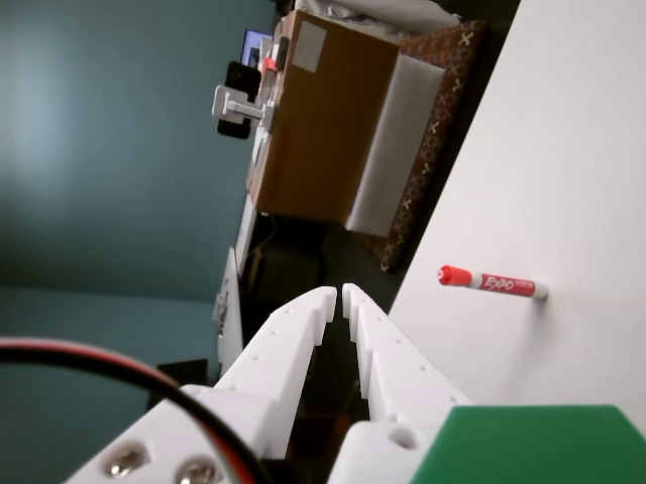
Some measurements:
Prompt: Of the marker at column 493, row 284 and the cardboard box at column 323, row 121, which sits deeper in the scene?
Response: The cardboard box, I'd say.

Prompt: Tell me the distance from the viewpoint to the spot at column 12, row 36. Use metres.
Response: Looks like 2.06 metres.

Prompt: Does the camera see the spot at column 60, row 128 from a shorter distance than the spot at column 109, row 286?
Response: Yes.

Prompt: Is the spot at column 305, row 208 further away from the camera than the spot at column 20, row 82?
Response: No.

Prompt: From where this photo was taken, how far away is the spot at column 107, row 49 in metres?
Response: About 2.24 metres from the camera.

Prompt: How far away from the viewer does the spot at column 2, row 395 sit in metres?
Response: Maybe 2.12 metres.

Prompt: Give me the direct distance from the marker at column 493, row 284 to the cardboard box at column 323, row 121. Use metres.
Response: The distance is about 0.54 metres.

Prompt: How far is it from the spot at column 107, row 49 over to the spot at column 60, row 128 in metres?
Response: Looks like 0.61 metres.

